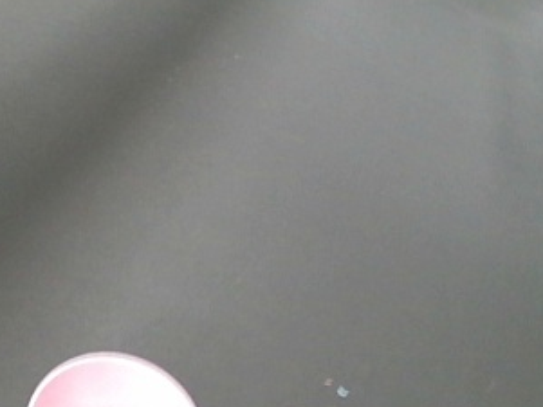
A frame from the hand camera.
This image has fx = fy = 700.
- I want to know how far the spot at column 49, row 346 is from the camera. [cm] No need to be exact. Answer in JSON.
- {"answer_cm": 39}
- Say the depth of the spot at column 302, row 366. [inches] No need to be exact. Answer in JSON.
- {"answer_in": 18}
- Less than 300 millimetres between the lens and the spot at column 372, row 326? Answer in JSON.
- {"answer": false}
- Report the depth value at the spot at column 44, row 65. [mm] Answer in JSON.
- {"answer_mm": 603}
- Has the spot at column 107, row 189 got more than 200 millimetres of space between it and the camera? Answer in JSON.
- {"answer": true}
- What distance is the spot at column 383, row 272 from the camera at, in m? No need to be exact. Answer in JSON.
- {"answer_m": 0.56}
